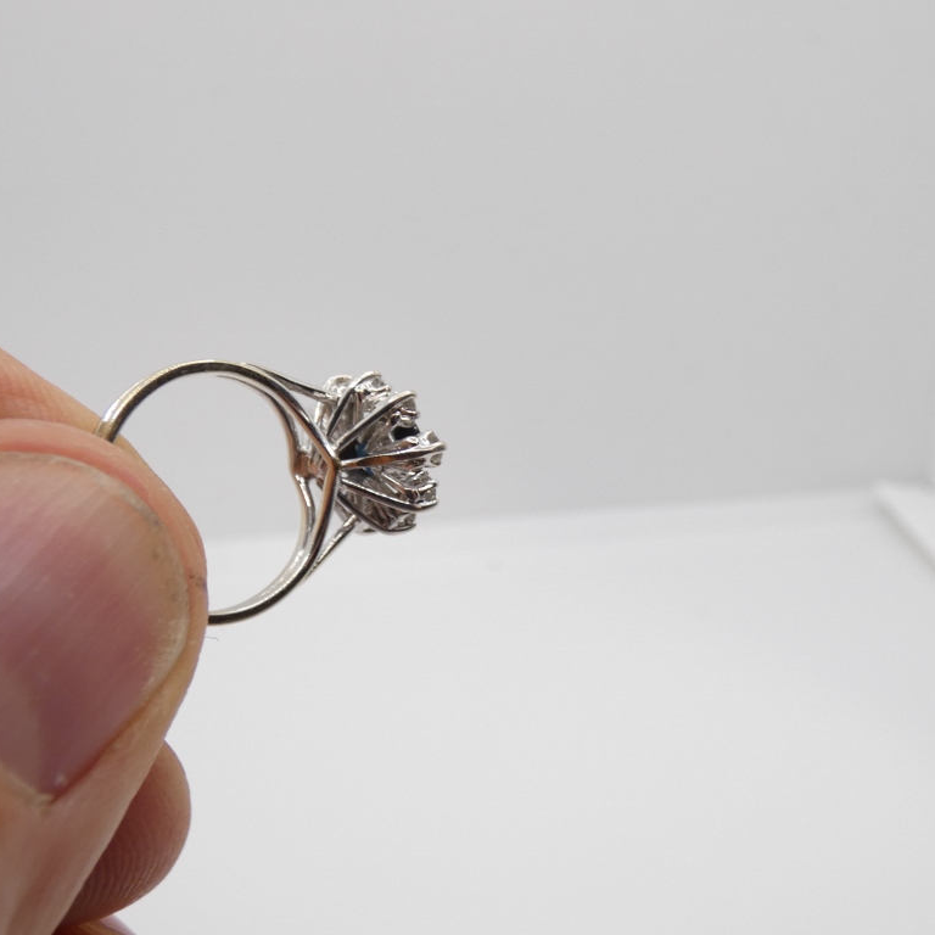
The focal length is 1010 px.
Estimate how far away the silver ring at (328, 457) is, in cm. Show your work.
Edge pixels: (209, 612), (436, 484)
True size ≈ 1.9 cm
Size in the image = √((436 − 209)² + (612 − 484)²) = 261 px
Distance = focal length × true size / size in the image = 1010 × 1.9 / 261 = 7.4 cm
